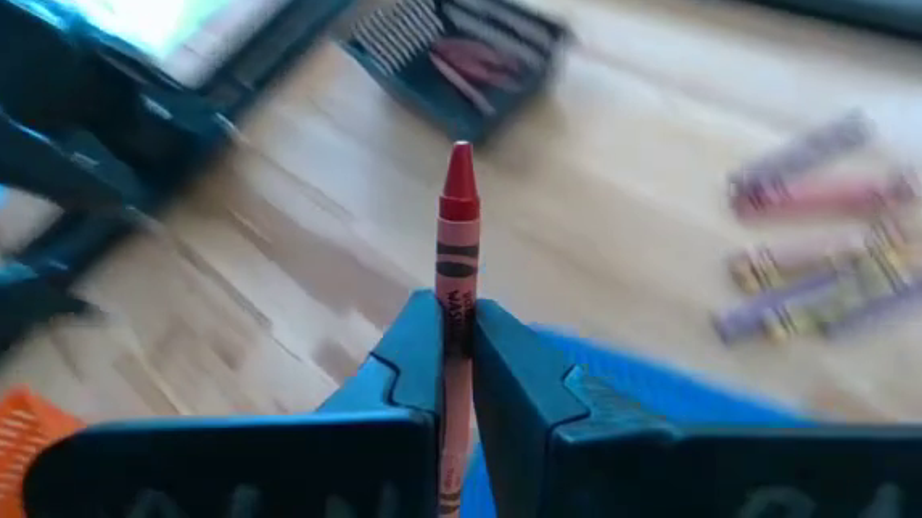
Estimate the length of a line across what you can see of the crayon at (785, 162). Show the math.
True size ≈ 9.6 cm
Edges: (730, 189), (868, 123)
Size in the image = √((868 − 730)² + (189 − 123)²) = 153 px
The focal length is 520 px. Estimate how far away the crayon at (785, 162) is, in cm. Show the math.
Distance from the camera = focal length × true size ÷ size in the image = 520 × 9.6 ÷ 153 = 32.6 cm
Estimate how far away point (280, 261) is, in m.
0.401
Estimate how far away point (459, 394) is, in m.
0.102
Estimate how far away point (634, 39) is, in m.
0.413
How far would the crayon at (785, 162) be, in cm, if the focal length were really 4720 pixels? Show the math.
Distance from the camera = focal length × true size ÷ size in the image = 4720 × 9.6 ÷ 153 = 296.2 cm
